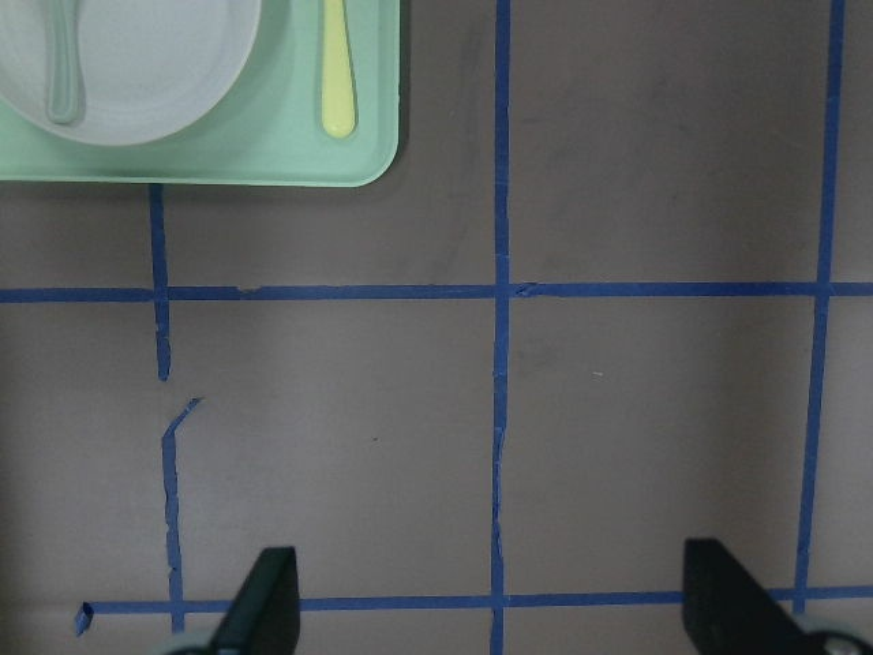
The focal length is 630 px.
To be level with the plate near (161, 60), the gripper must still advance 29 cm.
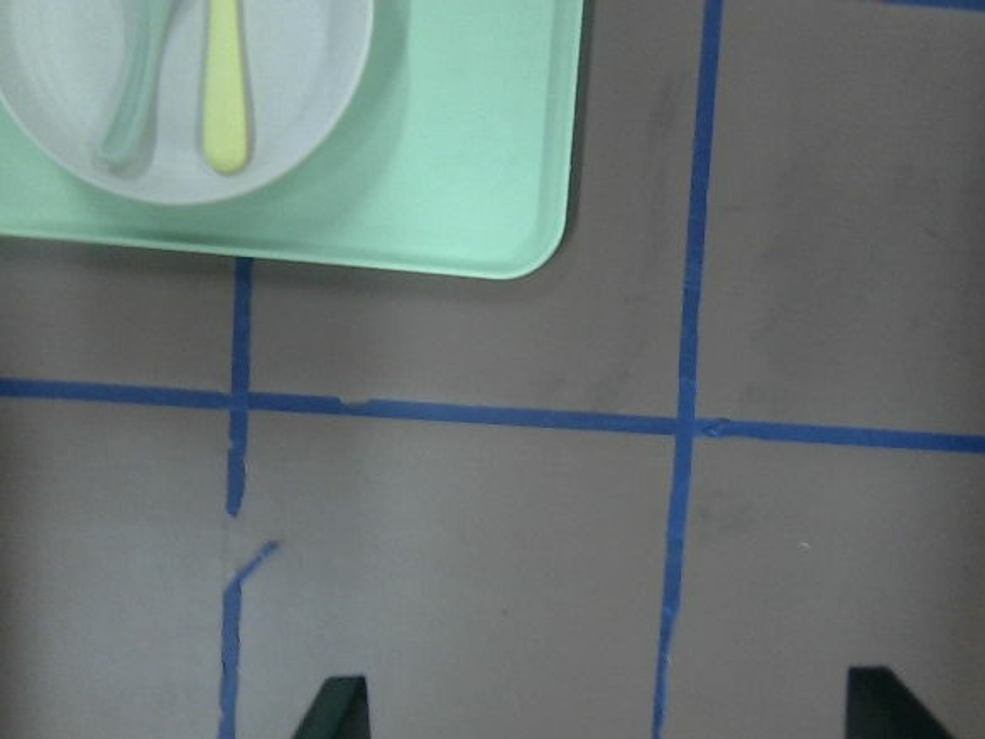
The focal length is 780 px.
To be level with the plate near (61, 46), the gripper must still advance 27 cm.
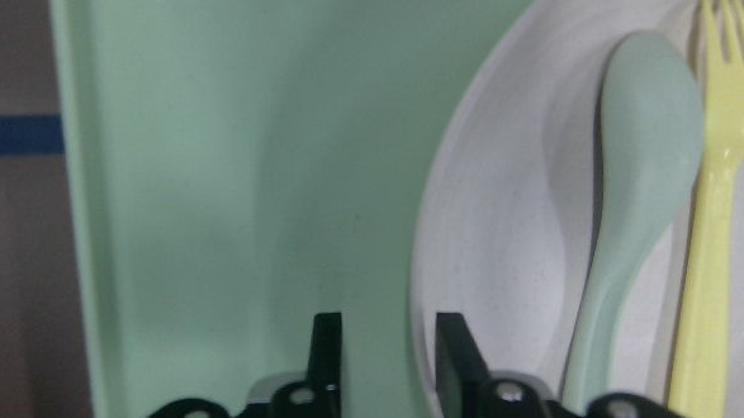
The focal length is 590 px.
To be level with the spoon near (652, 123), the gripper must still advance 3 cm.
